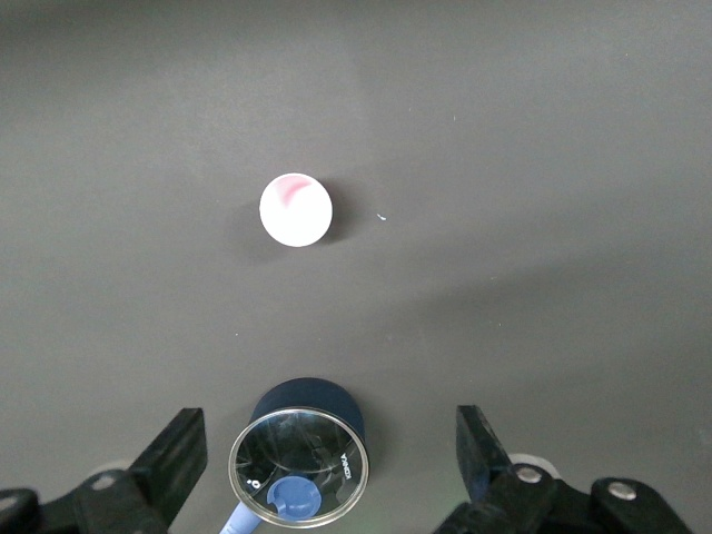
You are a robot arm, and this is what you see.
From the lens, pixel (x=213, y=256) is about 54.6 cm away.
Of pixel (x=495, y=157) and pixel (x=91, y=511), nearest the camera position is pixel (x=91, y=511).
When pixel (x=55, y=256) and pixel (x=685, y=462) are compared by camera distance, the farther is pixel (x=685, y=462).
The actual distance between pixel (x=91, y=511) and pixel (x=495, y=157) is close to 51.8 cm.
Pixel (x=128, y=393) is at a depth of 59.2 cm.
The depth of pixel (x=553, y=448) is 62.5 cm.
